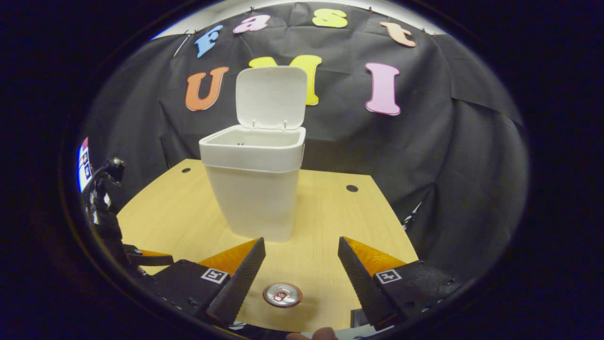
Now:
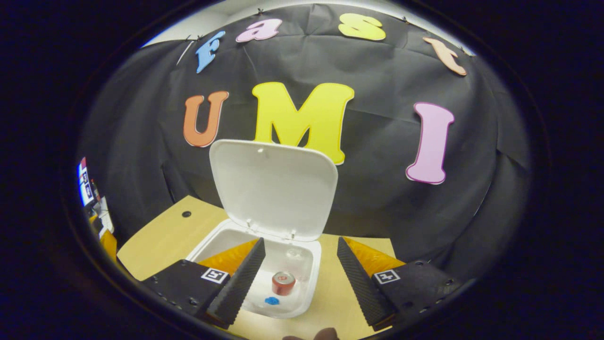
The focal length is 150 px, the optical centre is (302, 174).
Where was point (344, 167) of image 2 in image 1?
[318, 107]
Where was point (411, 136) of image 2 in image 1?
[365, 83]
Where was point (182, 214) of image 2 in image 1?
[182, 171]
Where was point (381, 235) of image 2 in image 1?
[361, 171]
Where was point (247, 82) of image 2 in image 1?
[243, 59]
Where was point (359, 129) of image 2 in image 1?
[326, 81]
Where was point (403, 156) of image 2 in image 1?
[362, 96]
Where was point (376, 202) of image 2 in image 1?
[348, 133]
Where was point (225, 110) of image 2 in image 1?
[225, 79]
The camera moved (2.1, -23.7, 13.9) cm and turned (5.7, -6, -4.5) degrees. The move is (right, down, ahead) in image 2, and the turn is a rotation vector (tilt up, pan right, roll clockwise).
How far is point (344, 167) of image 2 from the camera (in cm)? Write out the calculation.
In image 1: (318, 107)
Lens distortion: too large to triangulate
Estimated depth: about 46.8 cm
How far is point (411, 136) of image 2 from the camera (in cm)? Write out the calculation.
In image 1: (365, 83)
Lens distortion: too large to triangulate
Estimated depth: about 36.2 cm
